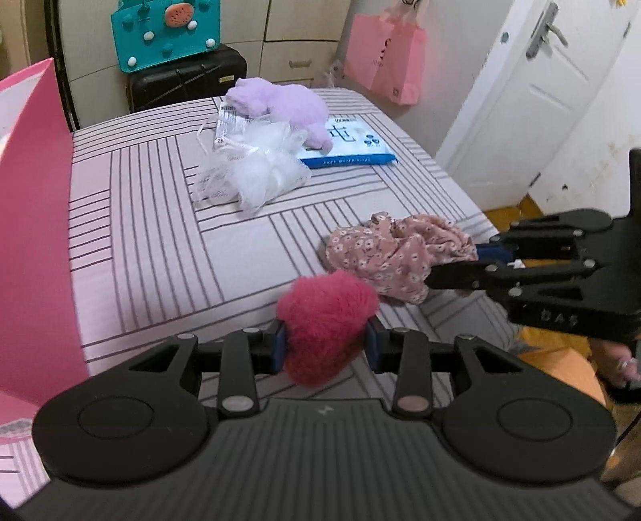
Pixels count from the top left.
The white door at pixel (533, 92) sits 74.2 cm from the camera.
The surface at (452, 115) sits 76.2 cm from the camera.
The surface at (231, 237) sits 21.2 cm from the camera.
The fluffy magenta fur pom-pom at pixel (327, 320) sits 12.8 cm from the camera.
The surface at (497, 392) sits 5.7 cm from the camera.
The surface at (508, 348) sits 20.6 cm from the camera.
